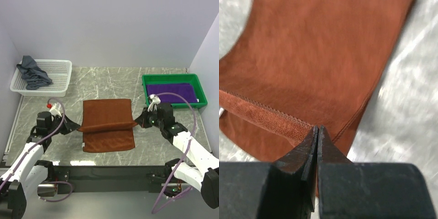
closer to camera (the spot at pixel x=258, y=10 vs the spot at pixel x=321, y=60)	The spot at pixel x=321, y=60
camera-nearest of the towel at x=313, y=60 and the spot at pixel x=273, y=19	The towel at x=313, y=60
the spot at pixel x=326, y=41 z-depth	28.8 cm
greater camera distance (the spot at pixel x=294, y=10, the spot at pixel x=435, y=68)	The spot at pixel x=294, y=10
depth at the spot at pixel x=390, y=61	25.1 cm
distance the towel at x=313, y=60 to the spot at pixel x=258, y=10	17.9 cm
